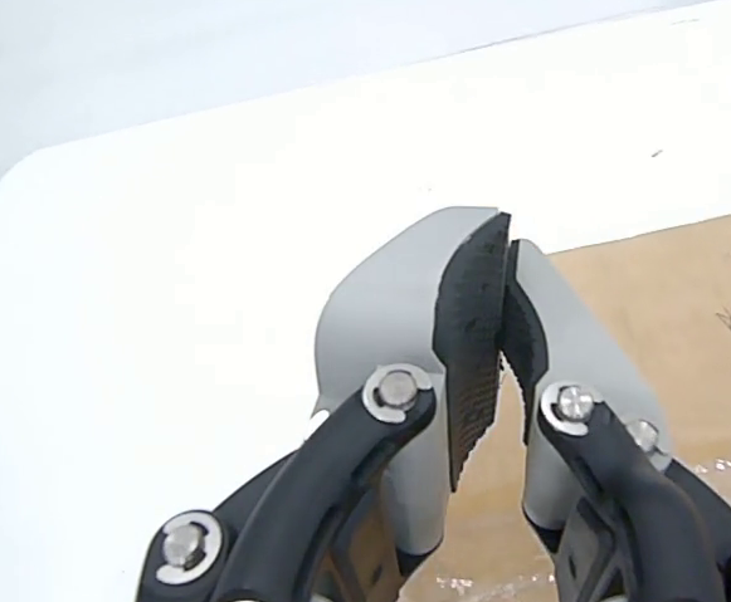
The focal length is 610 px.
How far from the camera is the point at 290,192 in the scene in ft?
1.624

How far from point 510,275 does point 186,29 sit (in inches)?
65.67

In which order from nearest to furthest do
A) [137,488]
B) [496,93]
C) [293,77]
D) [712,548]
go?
[712,548] < [137,488] < [496,93] < [293,77]

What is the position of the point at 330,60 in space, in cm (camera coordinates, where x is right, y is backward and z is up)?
(-8.4, -139.2, 56.0)

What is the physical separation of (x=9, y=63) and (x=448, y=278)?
75.59 inches

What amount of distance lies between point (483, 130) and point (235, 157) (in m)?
0.211

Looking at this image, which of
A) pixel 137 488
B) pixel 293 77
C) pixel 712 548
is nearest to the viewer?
pixel 712 548

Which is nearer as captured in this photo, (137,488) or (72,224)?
(137,488)

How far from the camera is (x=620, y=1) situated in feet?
4.143

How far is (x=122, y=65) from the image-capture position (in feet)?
5.055

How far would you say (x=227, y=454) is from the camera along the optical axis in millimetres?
417

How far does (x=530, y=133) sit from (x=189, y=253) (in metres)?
0.286

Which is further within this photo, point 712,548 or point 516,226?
point 516,226

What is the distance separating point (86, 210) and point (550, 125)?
1.293 ft

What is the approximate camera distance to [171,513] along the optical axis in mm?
410

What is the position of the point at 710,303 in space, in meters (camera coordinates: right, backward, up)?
(0.133, -0.217, -0.002)

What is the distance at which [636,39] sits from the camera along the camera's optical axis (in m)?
0.478

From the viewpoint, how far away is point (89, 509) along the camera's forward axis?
425mm

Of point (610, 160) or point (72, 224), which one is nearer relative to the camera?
point (610, 160)

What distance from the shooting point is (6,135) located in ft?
5.006

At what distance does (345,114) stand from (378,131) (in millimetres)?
36

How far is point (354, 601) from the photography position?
0.277 feet

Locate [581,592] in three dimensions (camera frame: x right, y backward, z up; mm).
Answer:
(29, -81, -40)
